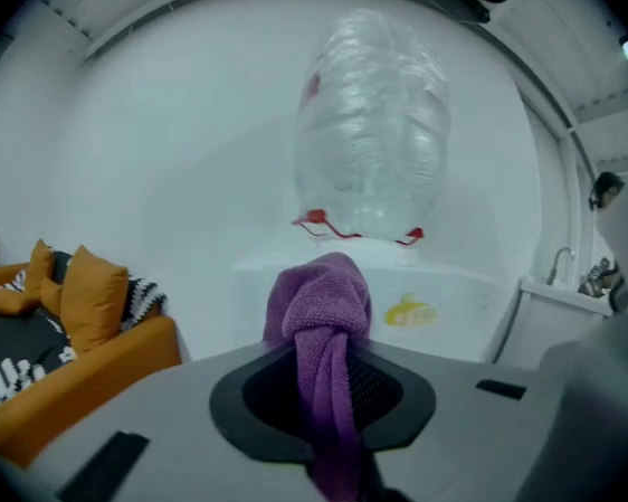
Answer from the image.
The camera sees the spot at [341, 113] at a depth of 16.2 cm.
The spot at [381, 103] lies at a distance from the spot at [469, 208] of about 64.4 cm.
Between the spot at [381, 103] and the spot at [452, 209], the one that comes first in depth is the spot at [381, 103].
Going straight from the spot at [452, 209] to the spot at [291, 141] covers 61.2 cm.
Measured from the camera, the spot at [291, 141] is 47.4 cm away.
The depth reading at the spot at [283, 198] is 48.4 cm.
